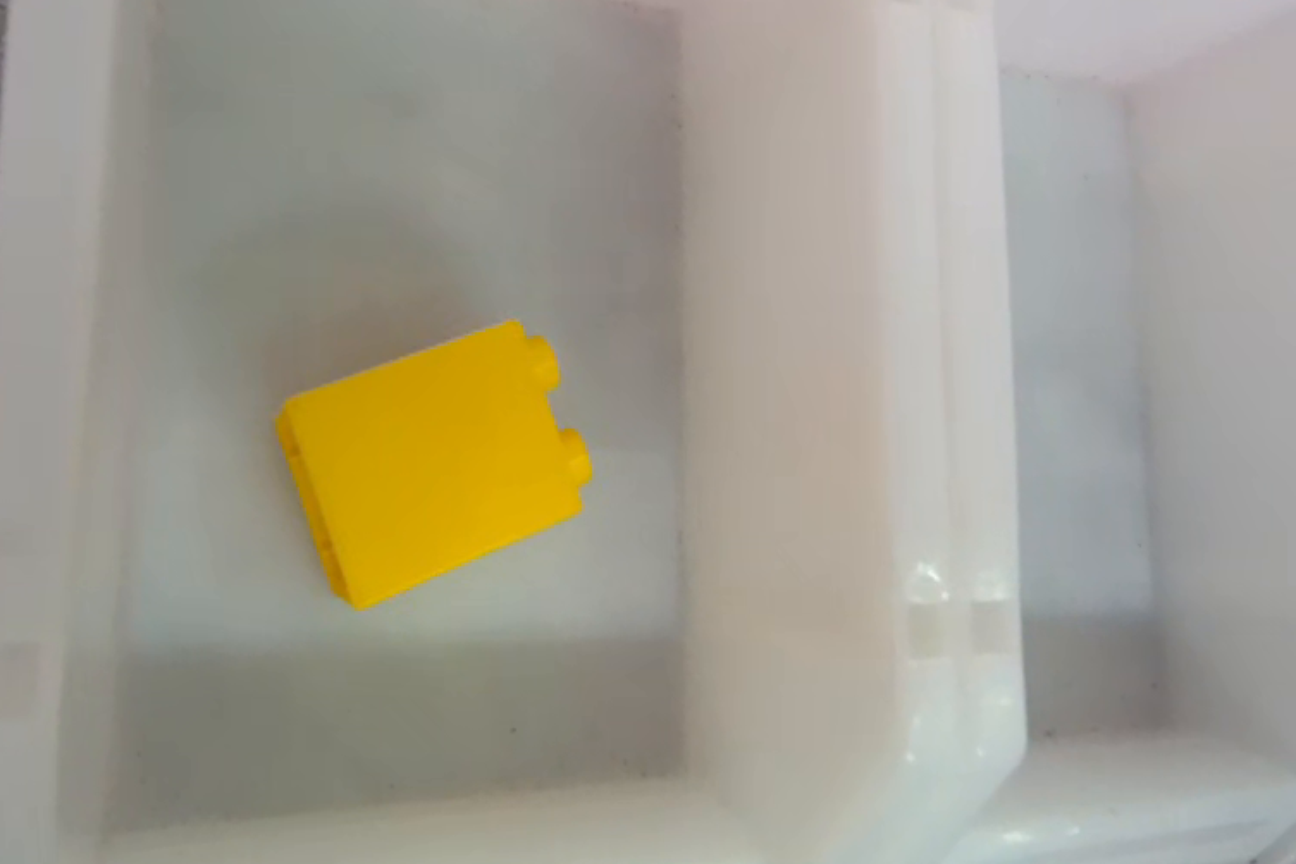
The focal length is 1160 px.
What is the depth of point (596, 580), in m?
0.22
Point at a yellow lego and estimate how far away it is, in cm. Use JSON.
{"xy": [438, 463], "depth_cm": 18.2}
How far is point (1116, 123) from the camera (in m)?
0.29
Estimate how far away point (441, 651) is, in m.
0.21
